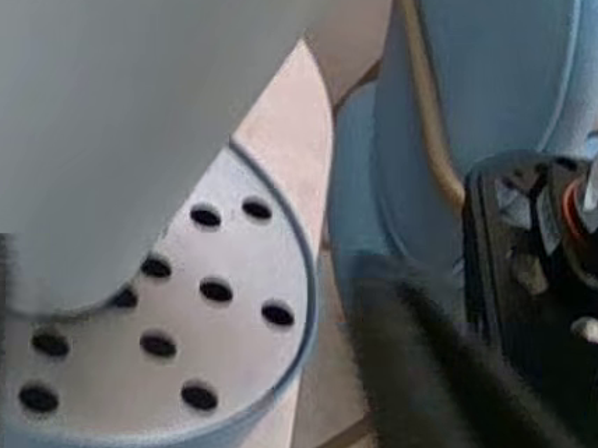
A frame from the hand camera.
> How far would I have to move to get from the point at (478,145) to the cup at pixel (95,52) in a straight line?
A) 64.9 centimetres
B) 125.3 centimetres
A)
> Between the point at (478,145) and the point at (248,376), what's closest to the camera?
A) the point at (478,145)
B) the point at (248,376)
B)
> Which is the closer of the two, the point at (479,242) or the point at (56,324)?
A) the point at (479,242)
B) the point at (56,324)
B)
> what's the real distance the point at (479,242) to the point at (590,10)
A) 27.7 centimetres
B) 15.2 centimetres
A)
> Which is at less depth: the cup at pixel (95,52) or the point at (590,10)?
A) the cup at pixel (95,52)
B) the point at (590,10)
A)
> Estimate how far the point at (193,277) lies from the point at (562,233) in the physical scene.
A) 67.8 centimetres
B) 105.3 centimetres
C) 43.7 centimetres
D) 28.1 centimetres
D)
> Depth reading at the point at (193,277)?
A) 9.6 centimetres
B) 4.4 centimetres
C) 2.0 centimetres
D) 20.9 centimetres
D)
